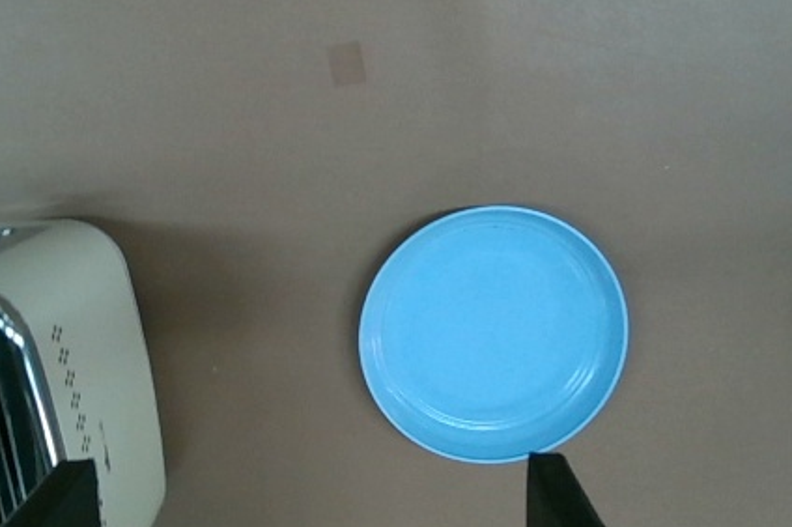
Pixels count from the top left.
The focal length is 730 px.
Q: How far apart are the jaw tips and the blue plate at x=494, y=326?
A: From the fingertips, the distance to the blue plate comes to 0.40 m.
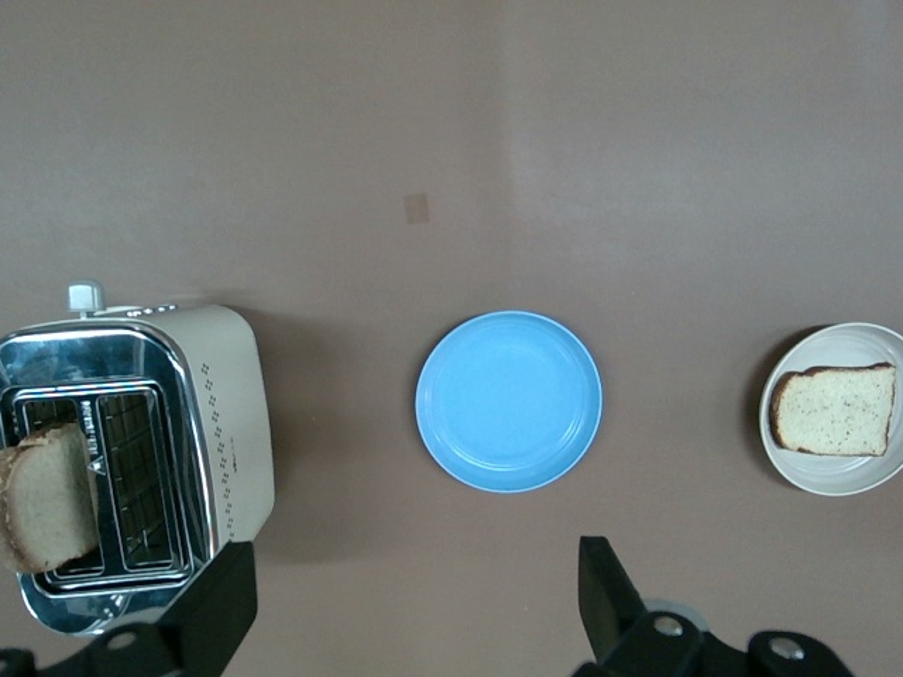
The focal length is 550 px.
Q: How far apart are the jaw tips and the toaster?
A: From the fingertips, the distance to the toaster comes to 0.32 m.
